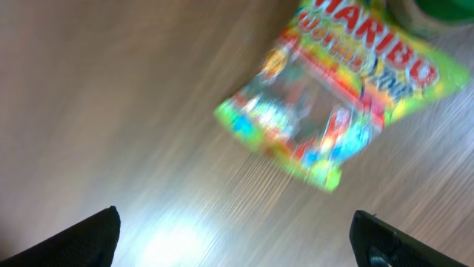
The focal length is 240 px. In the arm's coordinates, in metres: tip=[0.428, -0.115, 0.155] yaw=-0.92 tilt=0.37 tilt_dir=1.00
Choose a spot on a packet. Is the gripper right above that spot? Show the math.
Packet: at (285, 122)
Going straight down, the gripper lands at: (255, 152)
Error right in the picture ≈ 0.029 m
Error up in the picture ≈ 0.035 m
Picture right, in the arm's axes = (cos(yaw), sin(yaw)) = (cos(-0.92), sin(-0.92)) = (0.606, -0.796)
Picture up, in the arm's axes = (-sin(yaw), cos(yaw)) = (0.796, 0.606)
Move = error right · picture right + error up · picture up = 0.029 · (0.606, -0.796) + 0.035 · (0.796, 0.606) = (0.045, -0.002) m
Target = tip + move = (0.428, -0.115) + (0.045, -0.002) = (0.473, -0.117) m
Distance to move = √(0.045² + (-0.002)²) = 0.045 m
Lined up (within 0.02 m)? 0.045 ≥ 0.02, so no
